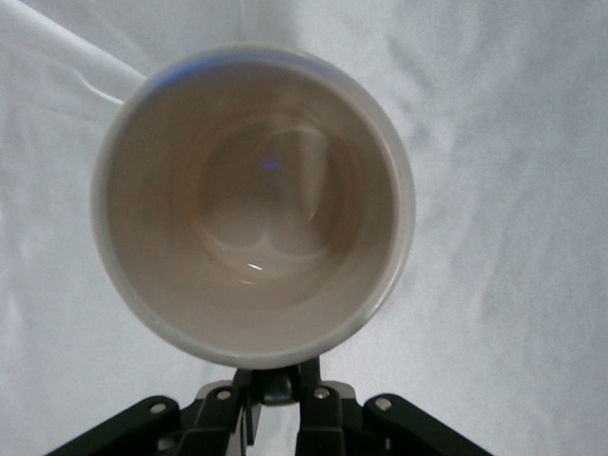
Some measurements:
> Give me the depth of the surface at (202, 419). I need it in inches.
4 in
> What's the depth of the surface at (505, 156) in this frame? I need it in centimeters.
27 cm
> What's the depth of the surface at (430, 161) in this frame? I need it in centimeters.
27 cm
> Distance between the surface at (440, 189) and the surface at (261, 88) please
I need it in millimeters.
173 mm
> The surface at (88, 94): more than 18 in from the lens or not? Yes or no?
No
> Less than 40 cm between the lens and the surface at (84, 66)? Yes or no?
Yes
